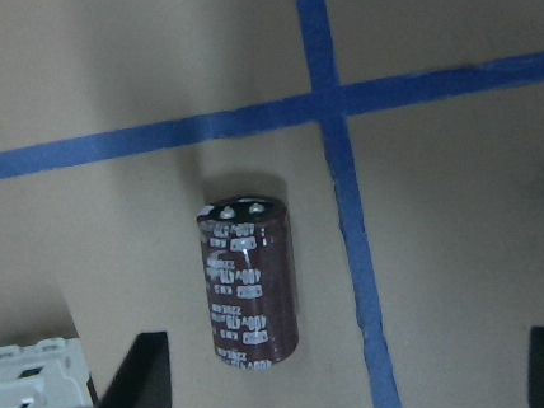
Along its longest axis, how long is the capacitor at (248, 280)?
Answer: Around 2.3 inches.
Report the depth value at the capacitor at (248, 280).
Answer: Around 7.4 inches.
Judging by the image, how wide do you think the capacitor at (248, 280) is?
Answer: Around 1.2 inches.
